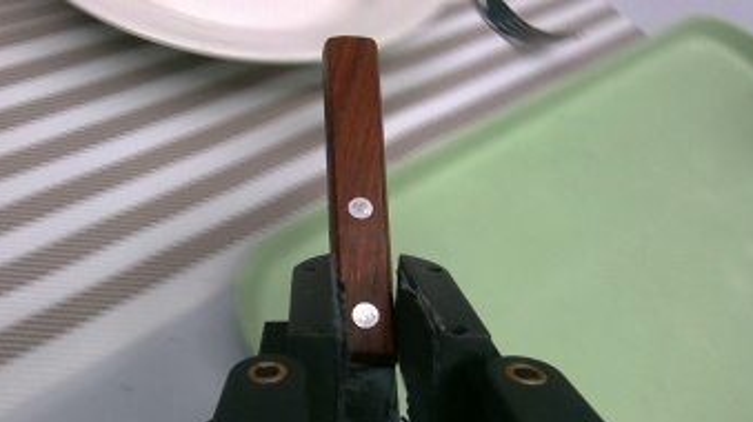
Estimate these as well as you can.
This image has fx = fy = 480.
(1) How wide does the dark wooden handle measure?
Solution: roughly 0.5 inches
(2) Which is further into the scene, the dark wooden handle or the striped placemat?
Solution: The striped placemat, it's more distant.
(3) Work out how far the white plate is from the camera's viewpoint.
Solution: Looks like 8.1 inches.
